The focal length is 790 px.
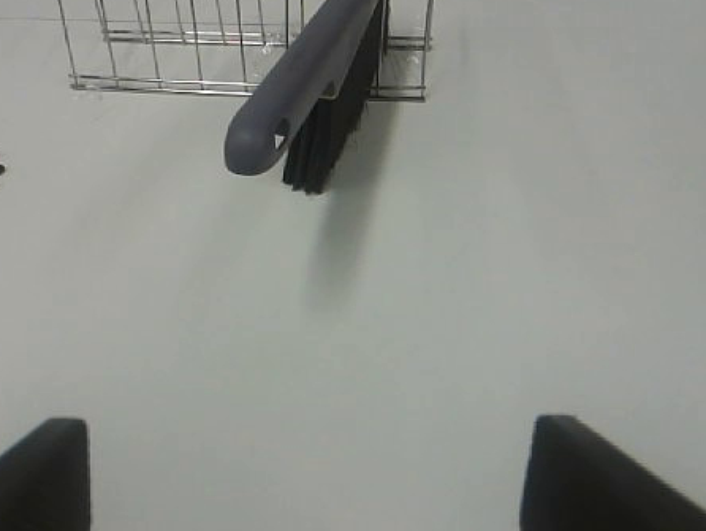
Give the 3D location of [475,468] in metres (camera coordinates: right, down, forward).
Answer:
(0.062, 0.104, 0.411)

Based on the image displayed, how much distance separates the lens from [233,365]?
45.8cm

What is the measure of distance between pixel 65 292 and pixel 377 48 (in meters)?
0.31

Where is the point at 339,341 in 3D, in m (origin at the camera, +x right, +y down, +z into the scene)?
(-0.008, 0.045, 0.470)

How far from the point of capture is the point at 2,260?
1.698 feet

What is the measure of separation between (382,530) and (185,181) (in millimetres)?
301

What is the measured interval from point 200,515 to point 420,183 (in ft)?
0.94

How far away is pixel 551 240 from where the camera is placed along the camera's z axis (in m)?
0.53

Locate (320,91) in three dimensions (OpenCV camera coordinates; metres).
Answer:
(-0.020, -0.105, 0.478)

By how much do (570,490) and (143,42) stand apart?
69.1cm

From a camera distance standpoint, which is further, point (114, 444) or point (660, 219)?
point (660, 219)

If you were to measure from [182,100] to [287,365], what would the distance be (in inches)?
11.52

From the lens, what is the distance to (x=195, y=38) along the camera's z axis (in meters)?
0.68

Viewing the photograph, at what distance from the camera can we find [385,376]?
1.483 feet

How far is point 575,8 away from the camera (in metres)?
0.75

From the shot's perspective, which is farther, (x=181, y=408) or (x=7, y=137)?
(x=7, y=137)

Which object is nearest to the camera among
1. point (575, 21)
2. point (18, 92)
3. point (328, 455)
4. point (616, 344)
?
point (328, 455)

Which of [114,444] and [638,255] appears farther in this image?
[638,255]

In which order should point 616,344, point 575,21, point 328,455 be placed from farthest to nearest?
1. point 575,21
2. point 616,344
3. point 328,455

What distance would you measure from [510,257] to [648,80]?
0.25 metres

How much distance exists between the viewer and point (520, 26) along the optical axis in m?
0.73

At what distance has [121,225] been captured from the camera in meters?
0.54

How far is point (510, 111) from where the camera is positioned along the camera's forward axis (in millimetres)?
635
